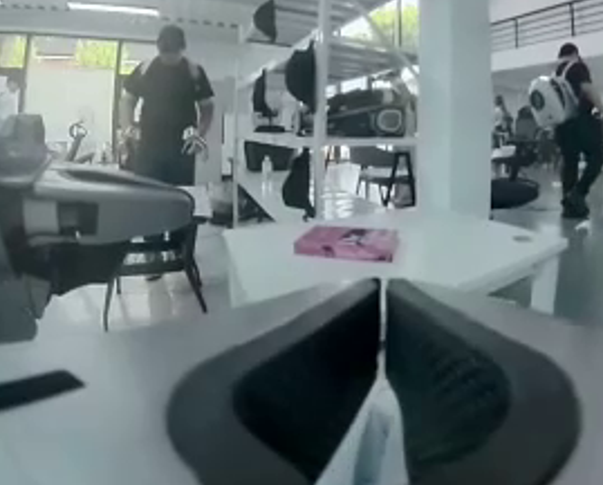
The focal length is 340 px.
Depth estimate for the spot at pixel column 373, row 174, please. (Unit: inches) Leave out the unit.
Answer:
95.4
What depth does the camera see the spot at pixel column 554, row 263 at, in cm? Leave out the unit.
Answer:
83.0
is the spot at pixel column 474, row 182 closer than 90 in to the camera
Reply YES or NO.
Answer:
YES.
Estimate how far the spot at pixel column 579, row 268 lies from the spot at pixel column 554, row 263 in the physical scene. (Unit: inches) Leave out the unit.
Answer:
48.9
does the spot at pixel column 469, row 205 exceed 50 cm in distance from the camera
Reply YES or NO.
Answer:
YES.
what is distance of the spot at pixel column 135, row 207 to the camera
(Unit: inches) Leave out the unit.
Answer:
8.7
